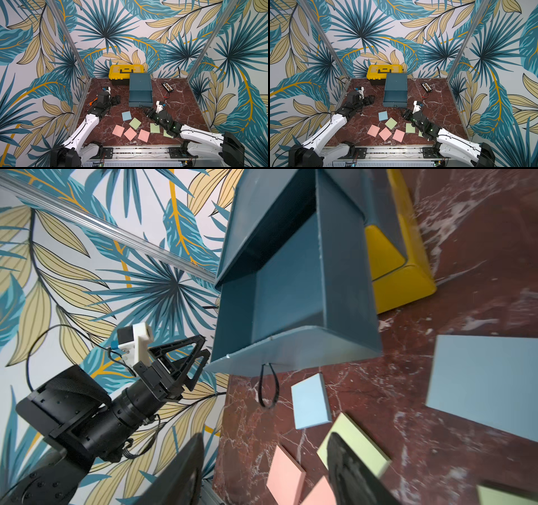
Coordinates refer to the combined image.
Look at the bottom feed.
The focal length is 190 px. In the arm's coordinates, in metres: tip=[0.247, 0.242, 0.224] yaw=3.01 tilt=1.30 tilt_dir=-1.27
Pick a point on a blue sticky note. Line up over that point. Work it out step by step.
Blue sticky note: pixel (483, 383)
Spot straight below the gripper: (445, 459)
Offset right in the image ≈ 0.057 m
Offset up in the image ≈ 0.055 m
Image right, in the arm's axes = (cos(yaw), sin(yaw)) = (cos(3.01), sin(3.01)) = (-0.991, 0.131)
Image up, in the arm's axes = (-sin(yaw), cos(yaw)) = (-0.131, -0.991)
Move = offset right * image right + offset up * image up = 0.057 * (-0.991, 0.131) + 0.055 * (-0.131, -0.991) = (-0.064, -0.047) m
New position = tip + move = (0.247, 0.242) + (-0.064, -0.047) = (0.183, 0.195) m
Length of the move = sqrt((-0.064)^2 + (-0.047)^2) = 0.079 m
Lined up before moving (within 0.02 m)? 0.079 >= 0.02, so no
